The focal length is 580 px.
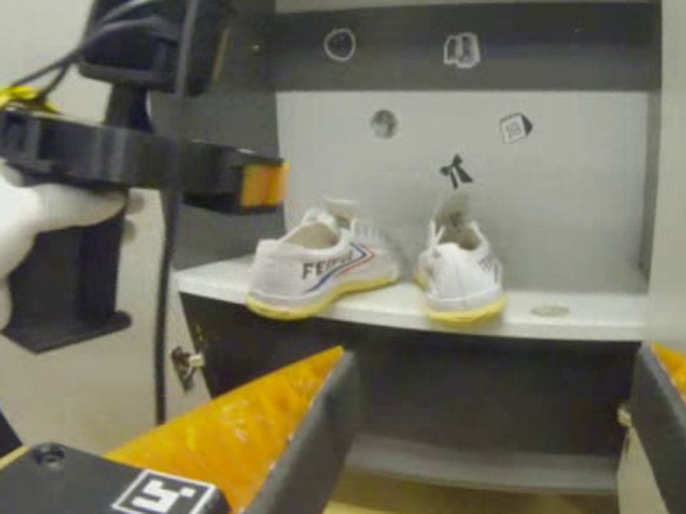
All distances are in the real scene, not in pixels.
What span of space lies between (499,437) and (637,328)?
9.30 inches

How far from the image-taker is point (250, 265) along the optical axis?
2.211ft

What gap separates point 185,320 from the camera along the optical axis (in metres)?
0.602

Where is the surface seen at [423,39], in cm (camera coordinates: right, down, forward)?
(9.4, -30.7, 64.7)

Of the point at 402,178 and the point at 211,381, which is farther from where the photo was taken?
the point at 402,178

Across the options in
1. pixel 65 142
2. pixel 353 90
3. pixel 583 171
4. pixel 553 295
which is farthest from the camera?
pixel 353 90

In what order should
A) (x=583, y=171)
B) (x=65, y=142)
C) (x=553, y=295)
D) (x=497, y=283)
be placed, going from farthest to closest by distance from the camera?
(x=583, y=171)
(x=553, y=295)
(x=497, y=283)
(x=65, y=142)

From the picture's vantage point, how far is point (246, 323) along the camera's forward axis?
2.349ft

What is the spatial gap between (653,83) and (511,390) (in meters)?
0.459

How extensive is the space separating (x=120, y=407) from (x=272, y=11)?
1.952ft

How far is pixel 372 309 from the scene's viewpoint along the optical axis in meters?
0.505

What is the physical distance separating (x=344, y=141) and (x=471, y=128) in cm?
17.6

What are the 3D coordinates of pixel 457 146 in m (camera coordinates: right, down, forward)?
(0.143, -0.158, 0.684)

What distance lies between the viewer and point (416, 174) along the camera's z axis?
0.721 metres

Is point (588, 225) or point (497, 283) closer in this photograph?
point (497, 283)

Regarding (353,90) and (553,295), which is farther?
(353,90)

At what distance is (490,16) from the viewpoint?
601 millimetres

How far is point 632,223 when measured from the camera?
2.064ft

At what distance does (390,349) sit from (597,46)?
1.736 feet

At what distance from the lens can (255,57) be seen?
68.9 cm

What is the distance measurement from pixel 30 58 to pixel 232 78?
0.315m

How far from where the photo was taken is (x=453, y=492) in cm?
63.9

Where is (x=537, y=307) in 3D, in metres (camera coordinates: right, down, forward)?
(0.171, 0.056, 0.482)
